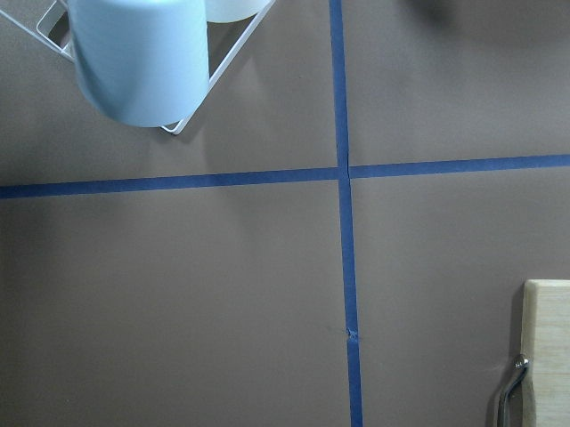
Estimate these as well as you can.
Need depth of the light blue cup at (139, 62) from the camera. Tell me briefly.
The light blue cup at (139, 62) sits about 8.0 in away.
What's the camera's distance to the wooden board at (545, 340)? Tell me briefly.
The camera is 13.2 in from the wooden board at (545, 340).
